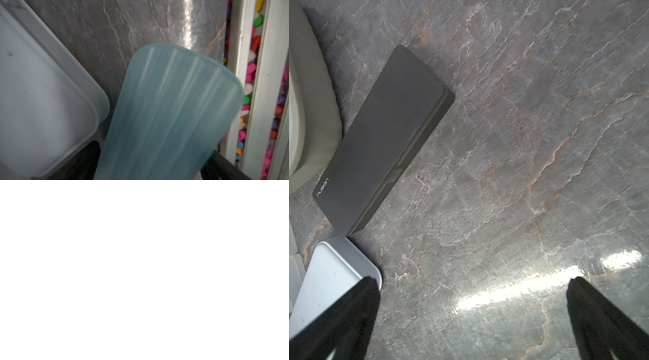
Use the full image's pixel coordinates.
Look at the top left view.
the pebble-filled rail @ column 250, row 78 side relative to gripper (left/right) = right
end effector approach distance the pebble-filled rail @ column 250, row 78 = 2.0 cm
